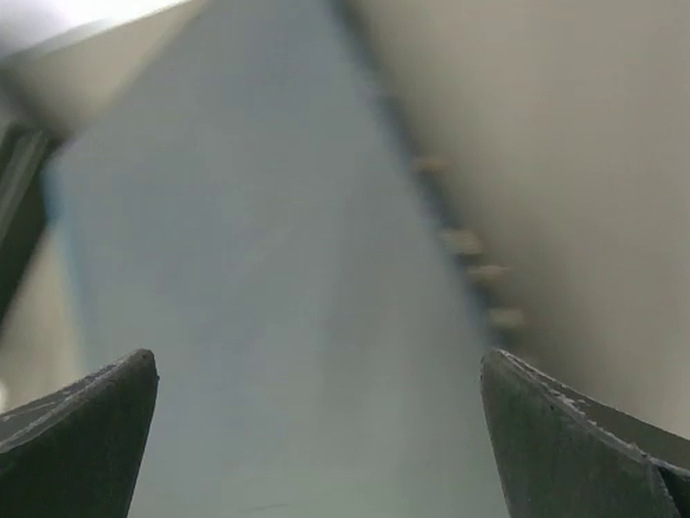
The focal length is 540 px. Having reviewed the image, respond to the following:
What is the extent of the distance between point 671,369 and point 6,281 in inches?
22.38

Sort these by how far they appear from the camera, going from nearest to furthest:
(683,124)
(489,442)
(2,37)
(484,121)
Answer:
(489,442)
(683,124)
(484,121)
(2,37)

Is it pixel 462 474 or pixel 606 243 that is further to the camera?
pixel 606 243

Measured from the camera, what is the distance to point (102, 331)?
38.0cm

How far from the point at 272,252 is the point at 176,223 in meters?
0.089

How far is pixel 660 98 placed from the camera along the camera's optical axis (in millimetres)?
247

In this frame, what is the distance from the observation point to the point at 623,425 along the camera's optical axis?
0.093m

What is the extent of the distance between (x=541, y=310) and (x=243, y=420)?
0.166 meters

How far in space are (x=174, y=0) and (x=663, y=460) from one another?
1.700ft

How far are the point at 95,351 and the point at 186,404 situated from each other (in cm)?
10.7

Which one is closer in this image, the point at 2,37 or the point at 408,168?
the point at 408,168

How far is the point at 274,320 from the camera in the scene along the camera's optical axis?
29.2cm

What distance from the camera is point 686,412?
21.7cm

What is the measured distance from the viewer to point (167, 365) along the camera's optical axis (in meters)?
0.335

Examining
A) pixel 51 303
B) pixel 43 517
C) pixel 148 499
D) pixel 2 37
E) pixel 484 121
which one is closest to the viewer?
pixel 43 517

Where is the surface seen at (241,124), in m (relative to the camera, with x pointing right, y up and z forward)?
(-0.064, 0.082, 0.335)

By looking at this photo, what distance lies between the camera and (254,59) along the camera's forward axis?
339 mm

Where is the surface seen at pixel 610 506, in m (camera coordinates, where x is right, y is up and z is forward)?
(0.041, -0.038, 0.081)

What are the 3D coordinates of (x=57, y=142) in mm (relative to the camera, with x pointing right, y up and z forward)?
(-271, 109, 504)

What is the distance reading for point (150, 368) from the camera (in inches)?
5.56

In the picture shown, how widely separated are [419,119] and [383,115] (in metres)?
0.046

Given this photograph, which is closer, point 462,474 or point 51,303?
point 462,474

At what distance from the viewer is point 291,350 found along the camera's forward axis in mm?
282
